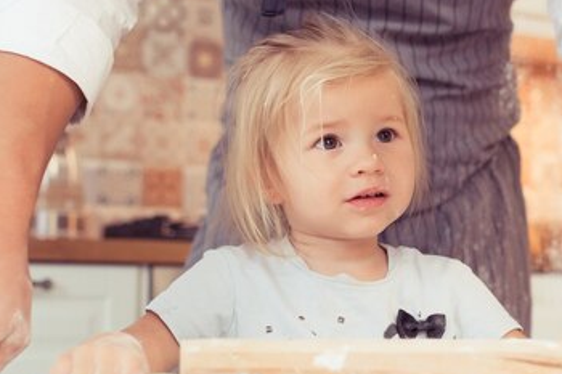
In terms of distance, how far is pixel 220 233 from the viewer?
1069mm

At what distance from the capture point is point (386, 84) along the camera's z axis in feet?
3.31

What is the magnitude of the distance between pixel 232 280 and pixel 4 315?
384mm

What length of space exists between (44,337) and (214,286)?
0.99m

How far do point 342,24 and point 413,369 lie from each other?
0.48 m

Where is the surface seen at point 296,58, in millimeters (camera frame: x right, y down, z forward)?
(14, -119, 1004)

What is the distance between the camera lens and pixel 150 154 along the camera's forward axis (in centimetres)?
247

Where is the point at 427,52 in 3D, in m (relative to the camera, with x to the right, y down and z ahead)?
(0.14, -0.13, 1.04)

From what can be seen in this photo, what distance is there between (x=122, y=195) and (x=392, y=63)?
150 centimetres

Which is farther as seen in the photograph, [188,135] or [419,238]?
[188,135]

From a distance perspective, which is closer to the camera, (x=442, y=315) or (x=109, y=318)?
(x=442, y=315)

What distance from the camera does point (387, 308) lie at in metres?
0.98

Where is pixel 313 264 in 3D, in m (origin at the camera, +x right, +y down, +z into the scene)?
(0.03, 0.07, 1.02)

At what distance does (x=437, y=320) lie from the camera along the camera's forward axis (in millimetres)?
968

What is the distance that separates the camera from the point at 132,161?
8.06ft

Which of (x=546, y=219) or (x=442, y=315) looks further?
(x=546, y=219)

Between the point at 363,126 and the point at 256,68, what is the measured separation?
0.12 metres

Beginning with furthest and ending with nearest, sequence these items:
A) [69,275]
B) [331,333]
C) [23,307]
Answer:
[69,275] > [331,333] > [23,307]

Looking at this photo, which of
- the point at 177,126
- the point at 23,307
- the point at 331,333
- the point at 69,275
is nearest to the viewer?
the point at 23,307

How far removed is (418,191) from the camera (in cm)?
106

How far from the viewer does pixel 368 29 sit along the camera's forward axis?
3.35 feet

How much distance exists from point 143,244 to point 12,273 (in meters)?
1.30

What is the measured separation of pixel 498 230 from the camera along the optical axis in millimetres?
1105
